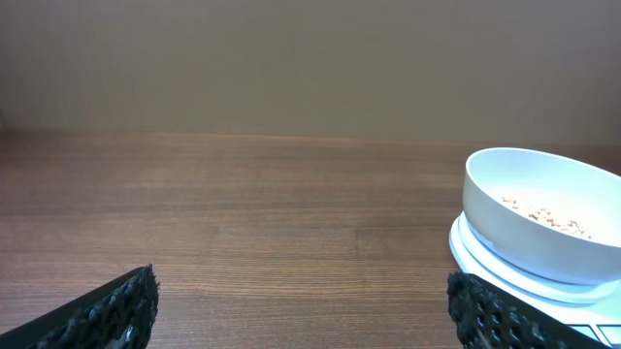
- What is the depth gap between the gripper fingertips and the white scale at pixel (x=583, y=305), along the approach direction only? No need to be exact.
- About 0.13 m along the axis.
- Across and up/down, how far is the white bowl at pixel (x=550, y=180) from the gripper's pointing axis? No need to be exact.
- Shift 0.28 m to the right and 0.09 m down.
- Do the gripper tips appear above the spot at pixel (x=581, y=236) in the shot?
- No.
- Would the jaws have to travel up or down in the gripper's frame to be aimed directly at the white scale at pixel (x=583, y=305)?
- You'd move down.
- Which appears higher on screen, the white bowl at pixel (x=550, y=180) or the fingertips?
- The white bowl at pixel (x=550, y=180) is higher in the camera image.
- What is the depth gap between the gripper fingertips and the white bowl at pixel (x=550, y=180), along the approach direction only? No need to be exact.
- About 0.25 m along the axis.
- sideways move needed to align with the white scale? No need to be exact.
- Close to 0.24 m to the right.
